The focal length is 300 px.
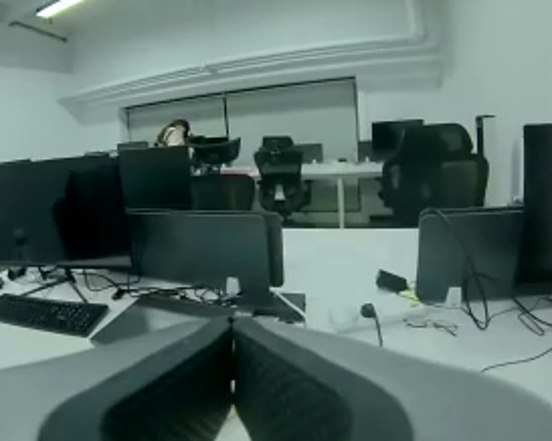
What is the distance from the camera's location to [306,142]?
3.963 metres

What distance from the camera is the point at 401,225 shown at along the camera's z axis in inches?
59.17

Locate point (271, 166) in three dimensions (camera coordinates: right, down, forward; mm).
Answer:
(-36, -566, 3213)

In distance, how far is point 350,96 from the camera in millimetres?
3661

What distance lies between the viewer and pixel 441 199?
1470mm

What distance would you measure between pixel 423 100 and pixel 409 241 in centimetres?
282.2

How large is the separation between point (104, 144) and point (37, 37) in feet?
7.036

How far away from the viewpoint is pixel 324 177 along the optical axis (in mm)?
3208

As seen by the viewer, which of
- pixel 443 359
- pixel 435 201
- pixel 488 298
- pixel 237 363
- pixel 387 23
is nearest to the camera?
pixel 237 363

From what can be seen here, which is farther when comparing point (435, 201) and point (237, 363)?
point (435, 201)

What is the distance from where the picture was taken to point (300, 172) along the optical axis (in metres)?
3.227

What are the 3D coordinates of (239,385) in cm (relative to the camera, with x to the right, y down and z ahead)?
(-1.2, 6.3, 11.2)

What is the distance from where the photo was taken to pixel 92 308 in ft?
2.688

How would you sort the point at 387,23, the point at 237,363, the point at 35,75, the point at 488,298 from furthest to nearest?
the point at 35,75 > the point at 387,23 > the point at 488,298 > the point at 237,363

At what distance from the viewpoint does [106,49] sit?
12.659 feet

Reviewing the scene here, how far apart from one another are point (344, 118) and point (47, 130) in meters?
4.461

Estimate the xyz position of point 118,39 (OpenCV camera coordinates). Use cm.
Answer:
(-238.7, -275.1, 376.1)

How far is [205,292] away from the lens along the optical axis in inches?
37.70

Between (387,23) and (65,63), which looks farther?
(65,63)

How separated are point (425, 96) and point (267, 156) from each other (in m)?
2.037

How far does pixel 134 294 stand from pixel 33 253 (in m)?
0.396

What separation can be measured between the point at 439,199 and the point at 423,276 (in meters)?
0.825

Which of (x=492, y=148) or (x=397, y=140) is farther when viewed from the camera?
(x=397, y=140)
